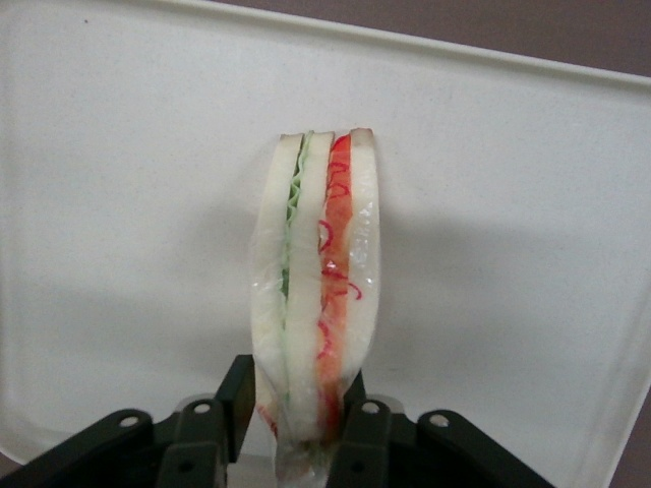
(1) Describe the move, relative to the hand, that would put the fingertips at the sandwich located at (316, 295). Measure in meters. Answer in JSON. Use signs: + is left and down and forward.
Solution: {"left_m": -0.008, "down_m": -0.041, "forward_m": -0.021}
